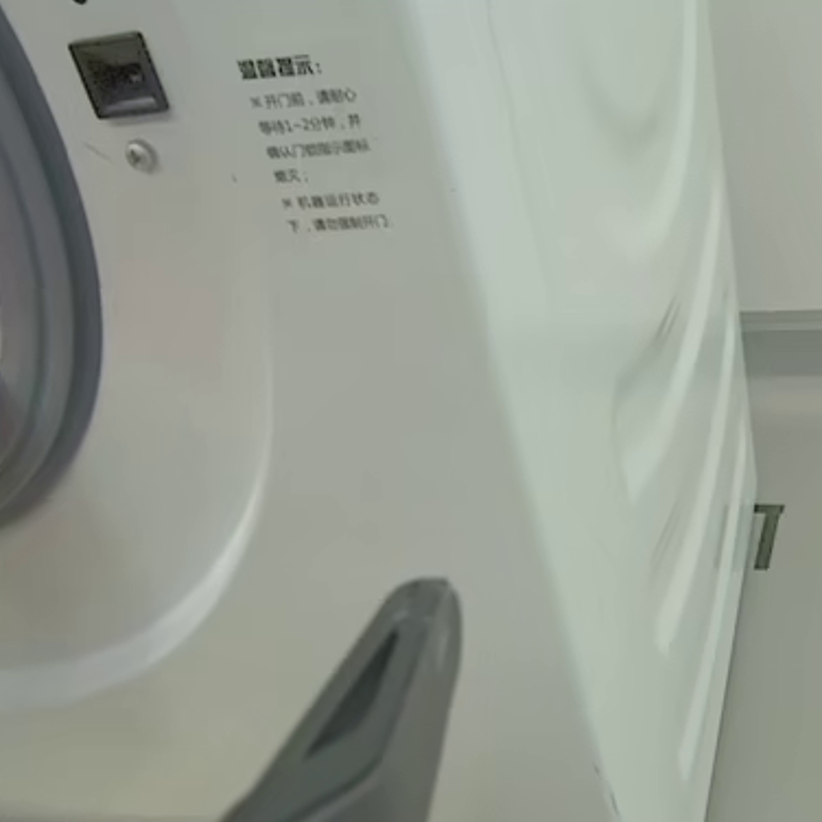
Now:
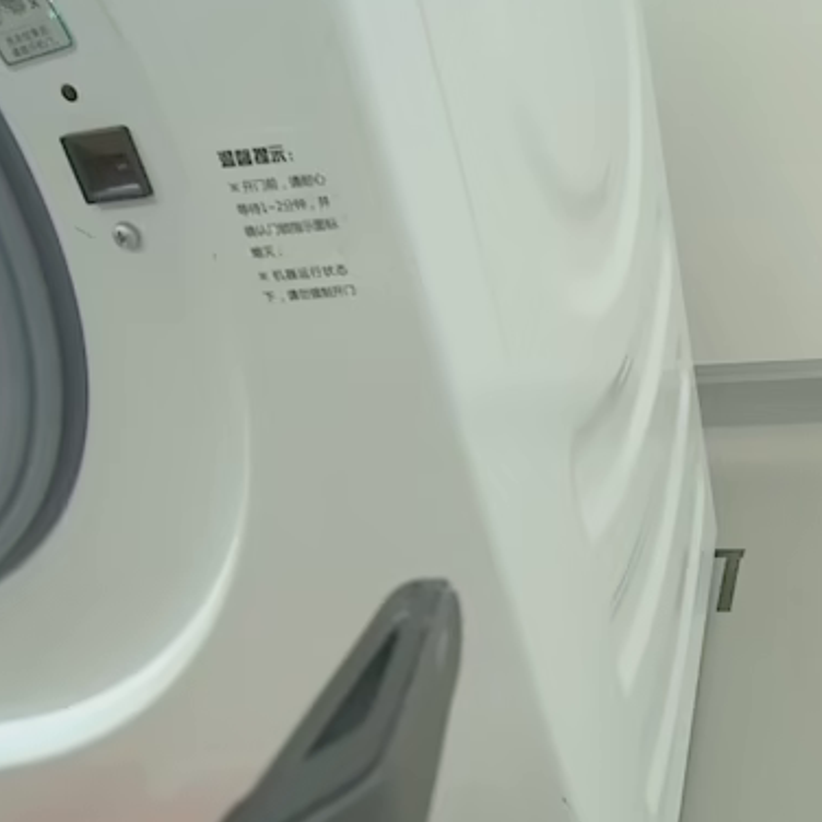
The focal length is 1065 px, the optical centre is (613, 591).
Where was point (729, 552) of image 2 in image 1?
[768, 507]
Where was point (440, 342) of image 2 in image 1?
[477, 279]
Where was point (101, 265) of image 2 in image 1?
[114, 186]
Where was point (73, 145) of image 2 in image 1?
[82, 53]
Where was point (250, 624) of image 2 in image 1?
[270, 575]
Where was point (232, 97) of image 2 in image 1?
[258, 5]
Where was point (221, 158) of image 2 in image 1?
[242, 69]
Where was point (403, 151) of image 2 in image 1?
[441, 65]
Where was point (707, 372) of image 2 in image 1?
[754, 319]
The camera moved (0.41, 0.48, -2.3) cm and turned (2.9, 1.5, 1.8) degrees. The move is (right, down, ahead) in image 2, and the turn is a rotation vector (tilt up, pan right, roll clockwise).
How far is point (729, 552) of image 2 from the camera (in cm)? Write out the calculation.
In image 1: (768, 507)
Lens distortion: small
With the camera's turn undone = (768, 507) rotated by (-2.9, -1.5, -1.8) degrees = (737, 557)
Parallax in x = 737 - 729 = 8 px, too small to triangulate
Depth by eye: about 89.1 cm
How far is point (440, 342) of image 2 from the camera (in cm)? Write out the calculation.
In image 1: (477, 279)
Lens distortion: small
With the camera's turn undone = (477, 279) rotated by (-2.9, -1.5, -1.8) degrees = (442, 340)
Parallax in x = 442 - 440 = 2 px, too small to triangulate
Depth by eye: about 31.3 cm
